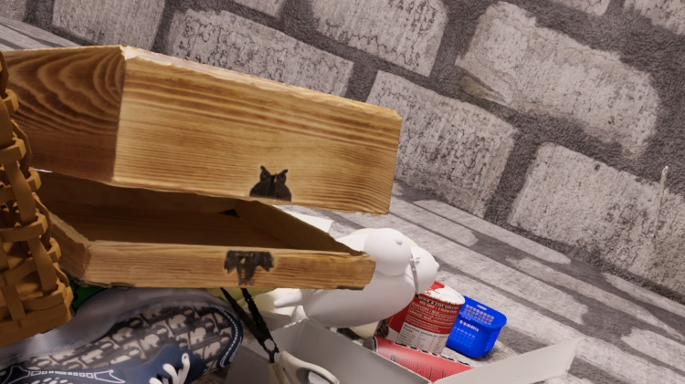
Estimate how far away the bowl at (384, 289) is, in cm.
109.2
